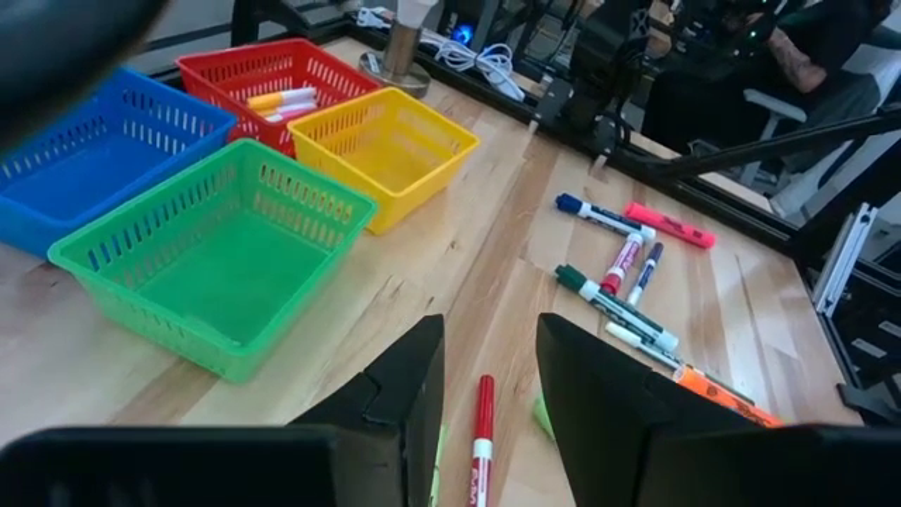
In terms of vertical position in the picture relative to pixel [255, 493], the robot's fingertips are further up.
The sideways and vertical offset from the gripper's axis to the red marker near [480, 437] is 0.2 inches to the right and 5.6 inches down.
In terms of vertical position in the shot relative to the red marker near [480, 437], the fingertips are further up.
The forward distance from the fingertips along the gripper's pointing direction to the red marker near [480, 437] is 5.0 inches.
